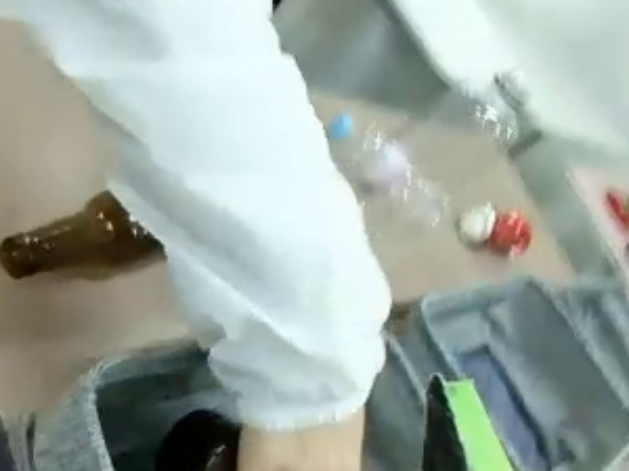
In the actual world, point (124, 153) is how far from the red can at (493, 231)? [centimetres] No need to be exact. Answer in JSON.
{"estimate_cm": 70}
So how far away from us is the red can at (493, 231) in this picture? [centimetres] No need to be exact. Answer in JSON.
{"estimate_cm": 98}
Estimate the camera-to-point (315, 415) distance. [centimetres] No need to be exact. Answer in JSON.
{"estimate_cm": 40}
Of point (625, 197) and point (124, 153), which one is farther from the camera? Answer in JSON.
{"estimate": "point (625, 197)"}
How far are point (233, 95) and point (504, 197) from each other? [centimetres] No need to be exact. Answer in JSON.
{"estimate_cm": 92}
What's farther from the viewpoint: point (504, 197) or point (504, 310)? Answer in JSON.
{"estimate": "point (504, 197)"}
